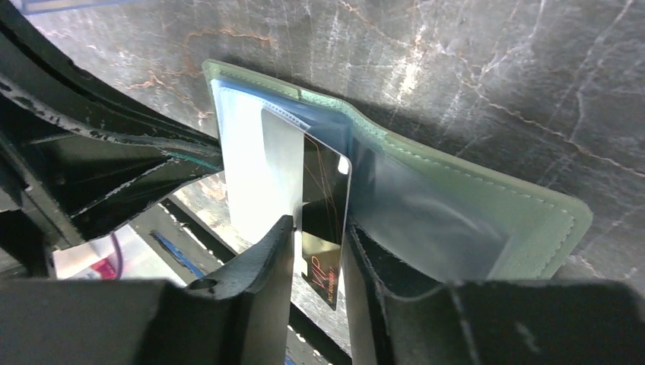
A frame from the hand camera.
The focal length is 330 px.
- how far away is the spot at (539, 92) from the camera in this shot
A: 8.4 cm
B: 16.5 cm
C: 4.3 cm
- A
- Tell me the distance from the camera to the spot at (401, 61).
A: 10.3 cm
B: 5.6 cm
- A
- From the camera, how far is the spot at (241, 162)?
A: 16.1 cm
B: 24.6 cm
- A
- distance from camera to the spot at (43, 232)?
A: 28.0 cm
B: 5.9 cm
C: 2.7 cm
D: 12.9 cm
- D
